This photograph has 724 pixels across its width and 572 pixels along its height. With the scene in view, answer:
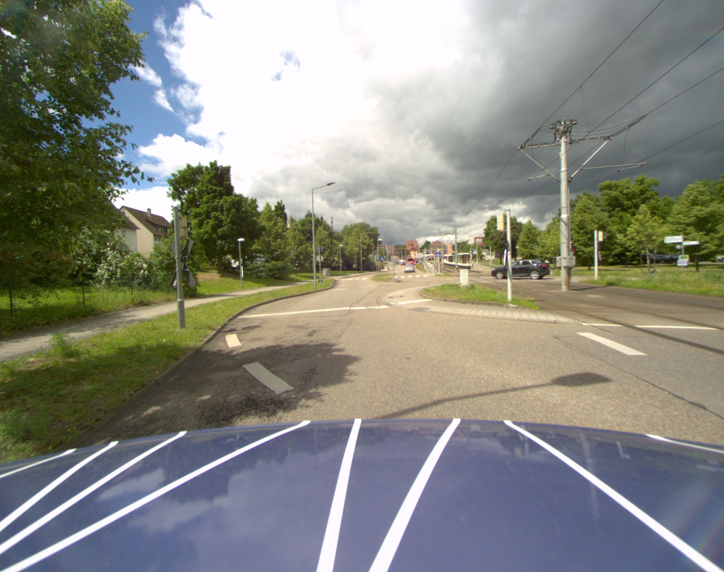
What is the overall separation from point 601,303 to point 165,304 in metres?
18.2

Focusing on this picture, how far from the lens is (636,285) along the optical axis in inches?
571

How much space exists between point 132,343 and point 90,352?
2.70 ft

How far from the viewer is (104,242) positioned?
4.16 metres

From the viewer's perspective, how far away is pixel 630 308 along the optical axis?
8.94 metres

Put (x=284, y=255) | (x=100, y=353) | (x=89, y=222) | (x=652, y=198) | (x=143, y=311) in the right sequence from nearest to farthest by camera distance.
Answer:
(x=89, y=222) < (x=100, y=353) < (x=143, y=311) < (x=284, y=255) < (x=652, y=198)

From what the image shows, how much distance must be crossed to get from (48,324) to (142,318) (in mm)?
2313

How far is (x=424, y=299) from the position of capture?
13.2 meters

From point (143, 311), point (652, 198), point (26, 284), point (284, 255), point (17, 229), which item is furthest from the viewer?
point (652, 198)

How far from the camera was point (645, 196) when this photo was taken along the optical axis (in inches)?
1664

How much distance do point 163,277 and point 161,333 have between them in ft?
31.4

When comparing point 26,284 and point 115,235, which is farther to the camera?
point 26,284

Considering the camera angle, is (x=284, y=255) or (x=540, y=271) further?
(x=284, y=255)

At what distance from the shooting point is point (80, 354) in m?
5.52

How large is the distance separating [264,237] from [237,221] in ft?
22.3

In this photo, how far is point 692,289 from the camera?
477 inches

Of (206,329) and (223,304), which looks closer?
(206,329)

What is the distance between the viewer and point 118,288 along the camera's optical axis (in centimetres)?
1628

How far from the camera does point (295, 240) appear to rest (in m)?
40.3

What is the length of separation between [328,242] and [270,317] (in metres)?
38.6

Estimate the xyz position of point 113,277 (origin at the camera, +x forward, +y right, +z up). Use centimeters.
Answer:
(1739, -1503, 51)

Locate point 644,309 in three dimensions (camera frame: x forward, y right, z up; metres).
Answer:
(8.76, 8.31, -0.68)

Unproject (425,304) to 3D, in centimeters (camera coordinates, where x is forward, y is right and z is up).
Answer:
(1190, 256, -71)
